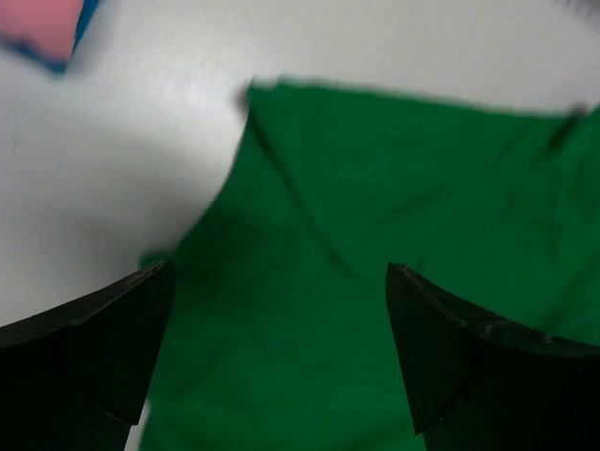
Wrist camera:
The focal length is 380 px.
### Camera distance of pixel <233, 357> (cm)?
About 28.5 cm

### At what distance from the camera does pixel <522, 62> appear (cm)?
About 30.9 cm

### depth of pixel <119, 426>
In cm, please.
About 10.3 cm

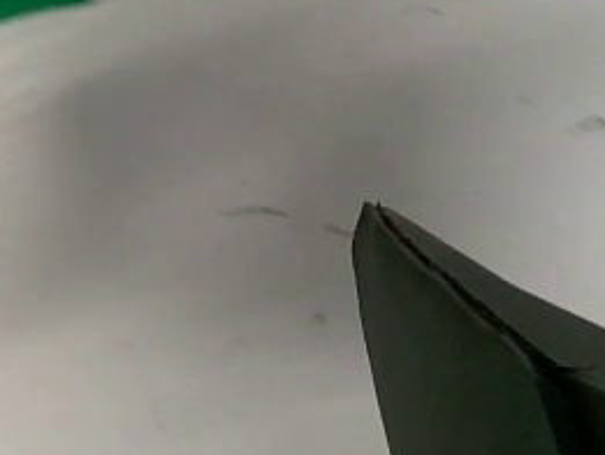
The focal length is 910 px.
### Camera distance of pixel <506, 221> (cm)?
About 24.3 cm

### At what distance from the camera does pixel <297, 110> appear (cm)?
About 21.9 cm

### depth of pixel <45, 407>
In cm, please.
About 24.8 cm

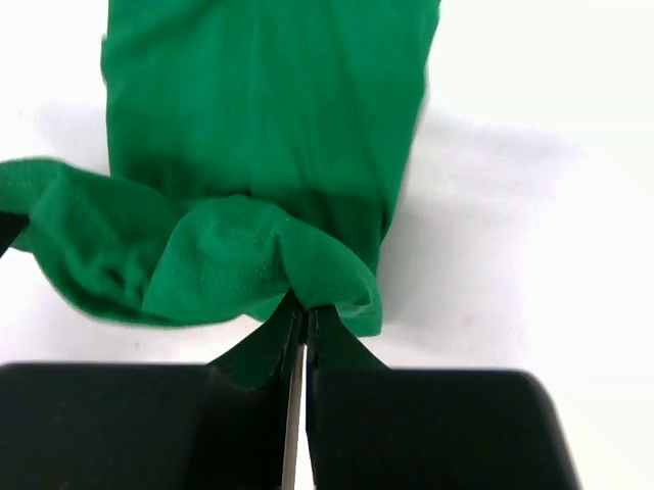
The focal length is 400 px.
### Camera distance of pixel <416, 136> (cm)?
About 22.0 cm

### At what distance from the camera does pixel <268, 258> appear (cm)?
About 13.5 cm

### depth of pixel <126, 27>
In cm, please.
About 22.6 cm

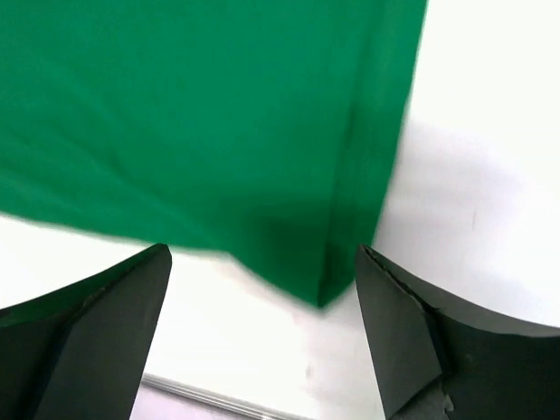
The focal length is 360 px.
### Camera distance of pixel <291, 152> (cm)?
About 21.7 cm

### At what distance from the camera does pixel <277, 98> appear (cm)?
About 20.6 cm

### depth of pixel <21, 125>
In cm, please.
About 25.1 cm

